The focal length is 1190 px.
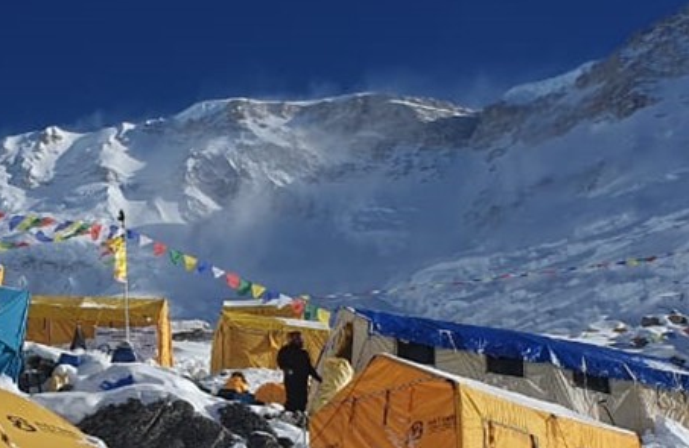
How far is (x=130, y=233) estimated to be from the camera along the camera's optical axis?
91.3 ft

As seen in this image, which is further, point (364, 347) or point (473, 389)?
point (364, 347)

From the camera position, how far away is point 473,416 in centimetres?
1144

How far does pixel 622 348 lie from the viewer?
42.3 m

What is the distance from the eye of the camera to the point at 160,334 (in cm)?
3143

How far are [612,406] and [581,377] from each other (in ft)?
2.86

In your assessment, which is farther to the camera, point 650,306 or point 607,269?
point 607,269

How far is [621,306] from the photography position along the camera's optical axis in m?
67.4

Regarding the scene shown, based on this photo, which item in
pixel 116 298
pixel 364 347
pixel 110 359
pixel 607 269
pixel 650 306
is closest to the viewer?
pixel 364 347

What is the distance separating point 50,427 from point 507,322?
62.8m

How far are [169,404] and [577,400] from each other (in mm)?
8597

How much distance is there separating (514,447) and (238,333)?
20.3 m

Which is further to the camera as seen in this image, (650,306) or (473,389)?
(650,306)

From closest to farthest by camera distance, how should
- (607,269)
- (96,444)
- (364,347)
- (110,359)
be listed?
(96,444) < (364,347) < (110,359) < (607,269)

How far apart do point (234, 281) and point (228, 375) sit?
11.6ft

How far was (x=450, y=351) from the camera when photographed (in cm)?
2204

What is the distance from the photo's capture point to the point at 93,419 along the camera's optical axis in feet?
56.1

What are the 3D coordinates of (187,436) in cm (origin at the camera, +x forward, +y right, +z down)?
(1708, -223, 304)

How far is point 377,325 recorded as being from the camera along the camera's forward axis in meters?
21.5

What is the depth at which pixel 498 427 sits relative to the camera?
11.6 metres

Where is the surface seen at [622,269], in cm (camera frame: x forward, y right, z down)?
(7690, 1817, 296)

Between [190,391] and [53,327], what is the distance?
14383 millimetres

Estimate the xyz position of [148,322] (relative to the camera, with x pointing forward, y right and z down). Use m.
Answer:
(31.77, -5.14, 2.62)
